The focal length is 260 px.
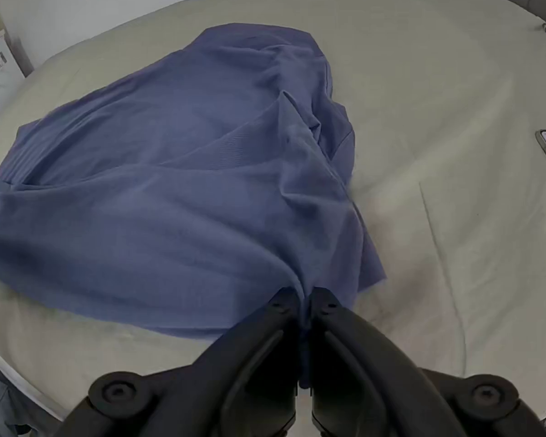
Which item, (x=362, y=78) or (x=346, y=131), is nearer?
(x=346, y=131)

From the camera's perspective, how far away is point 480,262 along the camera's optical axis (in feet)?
0.437

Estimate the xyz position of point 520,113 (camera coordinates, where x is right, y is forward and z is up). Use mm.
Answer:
(269, 175, 104)

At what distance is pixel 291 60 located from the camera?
0.223m

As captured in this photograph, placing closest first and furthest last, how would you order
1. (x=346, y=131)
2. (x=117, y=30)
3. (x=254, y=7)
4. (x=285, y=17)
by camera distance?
(x=346, y=131) → (x=285, y=17) → (x=254, y=7) → (x=117, y=30)

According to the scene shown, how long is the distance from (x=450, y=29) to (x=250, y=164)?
15.90 inches

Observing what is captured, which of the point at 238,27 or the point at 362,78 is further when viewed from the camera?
the point at 238,27

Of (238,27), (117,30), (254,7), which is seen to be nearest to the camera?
(238,27)

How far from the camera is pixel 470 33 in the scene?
0.255 meters

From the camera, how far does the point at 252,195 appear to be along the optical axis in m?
0.173

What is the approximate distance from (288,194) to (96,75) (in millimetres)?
545

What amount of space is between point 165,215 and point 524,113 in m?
0.370

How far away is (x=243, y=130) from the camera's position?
0.199m

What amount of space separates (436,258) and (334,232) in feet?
0.238

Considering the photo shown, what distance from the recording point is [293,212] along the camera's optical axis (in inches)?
6.11

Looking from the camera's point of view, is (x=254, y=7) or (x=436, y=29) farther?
(x=254, y=7)

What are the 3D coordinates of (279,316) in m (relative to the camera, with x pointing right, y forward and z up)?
(0.002, 0.090, -0.035)

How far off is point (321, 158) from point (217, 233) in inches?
3.28

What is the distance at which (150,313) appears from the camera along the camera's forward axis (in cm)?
15.9

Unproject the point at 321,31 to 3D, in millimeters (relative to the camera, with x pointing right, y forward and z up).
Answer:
(65, 312, 277)

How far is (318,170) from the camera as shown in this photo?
6.18 inches

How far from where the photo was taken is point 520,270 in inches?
4.79

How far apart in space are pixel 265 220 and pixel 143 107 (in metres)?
0.223
